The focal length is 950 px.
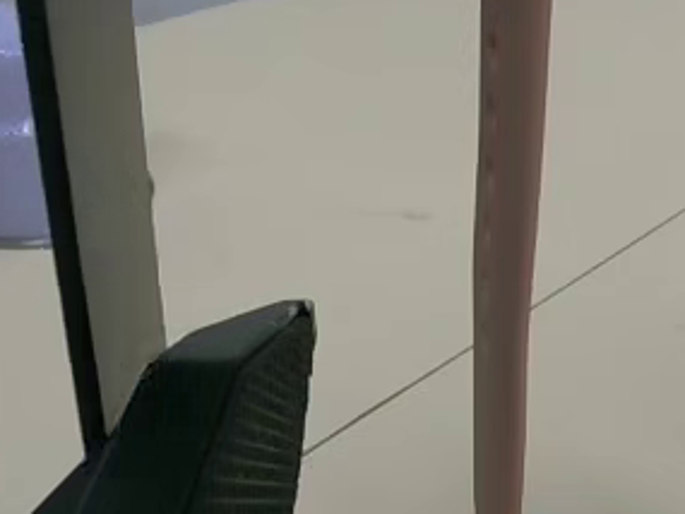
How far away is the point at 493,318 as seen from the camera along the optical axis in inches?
3.70

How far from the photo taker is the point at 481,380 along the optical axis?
9.8 centimetres

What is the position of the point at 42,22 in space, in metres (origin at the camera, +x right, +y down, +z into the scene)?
(-0.023, -0.018, 0.075)

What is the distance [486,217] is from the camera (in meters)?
0.089

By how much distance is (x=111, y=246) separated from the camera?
3.28 inches

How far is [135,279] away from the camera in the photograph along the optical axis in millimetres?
91

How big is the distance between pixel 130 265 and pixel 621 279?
252mm

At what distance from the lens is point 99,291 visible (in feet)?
0.258

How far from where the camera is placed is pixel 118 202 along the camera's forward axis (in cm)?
8.7

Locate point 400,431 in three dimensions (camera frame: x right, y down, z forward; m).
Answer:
(0.016, 0.047, 0.256)

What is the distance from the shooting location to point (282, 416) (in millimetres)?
88

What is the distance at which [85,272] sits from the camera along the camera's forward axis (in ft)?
0.255

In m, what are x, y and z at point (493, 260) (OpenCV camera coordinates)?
(0.015, 0.000, 0.091)

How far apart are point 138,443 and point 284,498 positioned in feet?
0.075
